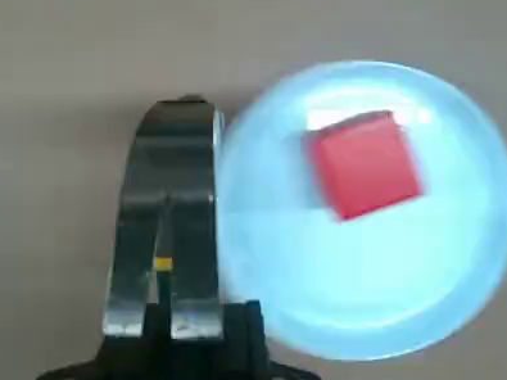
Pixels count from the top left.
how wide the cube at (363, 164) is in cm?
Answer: 5.3 cm
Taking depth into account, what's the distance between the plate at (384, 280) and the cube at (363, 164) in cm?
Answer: 9.2 cm
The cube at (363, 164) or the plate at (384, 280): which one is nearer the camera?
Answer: The cube
